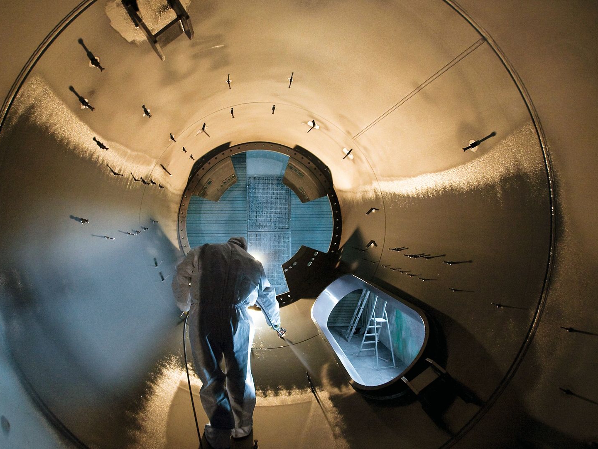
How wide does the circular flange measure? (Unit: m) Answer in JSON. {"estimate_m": 1.91}
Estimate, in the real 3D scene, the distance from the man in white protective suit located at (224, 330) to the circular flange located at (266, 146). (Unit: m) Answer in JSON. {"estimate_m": 2.46}
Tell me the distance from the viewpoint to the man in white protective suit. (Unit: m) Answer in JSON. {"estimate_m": 3.30}
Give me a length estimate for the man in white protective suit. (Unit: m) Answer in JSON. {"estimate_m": 1.77}
